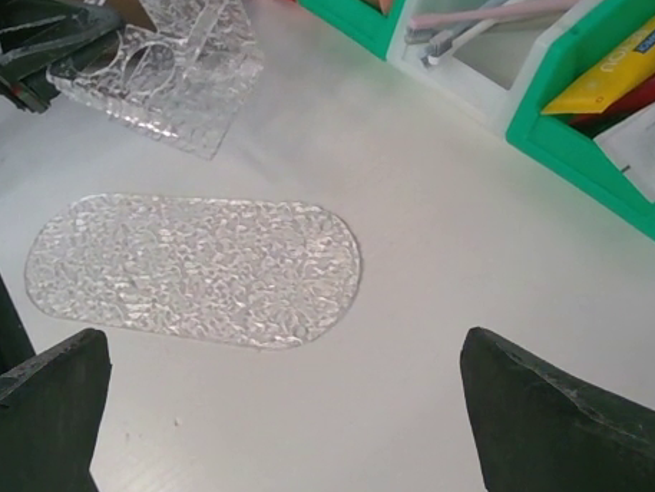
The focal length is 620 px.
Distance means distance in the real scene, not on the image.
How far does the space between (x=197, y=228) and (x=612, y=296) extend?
30.2 centimetres

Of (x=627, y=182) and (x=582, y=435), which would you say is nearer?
(x=582, y=435)

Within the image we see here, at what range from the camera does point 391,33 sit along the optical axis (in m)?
0.480

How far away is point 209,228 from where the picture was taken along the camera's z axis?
1.604 ft

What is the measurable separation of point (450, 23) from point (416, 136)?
0.083m

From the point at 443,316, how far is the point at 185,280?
0.196 meters

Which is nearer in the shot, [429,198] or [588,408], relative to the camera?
[588,408]

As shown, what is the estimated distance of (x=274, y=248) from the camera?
464mm

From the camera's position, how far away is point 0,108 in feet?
2.106

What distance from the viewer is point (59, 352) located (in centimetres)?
11.8

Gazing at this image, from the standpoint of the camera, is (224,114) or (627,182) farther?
(224,114)

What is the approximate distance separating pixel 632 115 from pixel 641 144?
0.135 ft

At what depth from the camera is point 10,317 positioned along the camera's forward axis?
50.4cm

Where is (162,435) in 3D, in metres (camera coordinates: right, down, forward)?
(-0.113, 0.130, 0.413)

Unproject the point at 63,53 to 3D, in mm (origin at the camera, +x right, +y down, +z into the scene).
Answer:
(-175, -127, 403)

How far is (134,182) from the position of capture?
1.759 ft

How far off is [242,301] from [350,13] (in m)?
0.251

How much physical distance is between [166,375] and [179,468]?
68 mm

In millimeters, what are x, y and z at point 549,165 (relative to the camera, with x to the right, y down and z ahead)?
(141, -51, 406)

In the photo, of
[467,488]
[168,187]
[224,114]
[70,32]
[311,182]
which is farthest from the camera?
[168,187]

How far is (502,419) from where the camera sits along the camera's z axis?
0.122 m

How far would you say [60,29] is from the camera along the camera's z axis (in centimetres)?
40.8

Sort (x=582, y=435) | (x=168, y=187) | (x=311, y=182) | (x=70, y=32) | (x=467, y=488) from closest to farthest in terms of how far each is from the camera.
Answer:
(x=582, y=435) < (x=467, y=488) < (x=70, y=32) < (x=311, y=182) < (x=168, y=187)
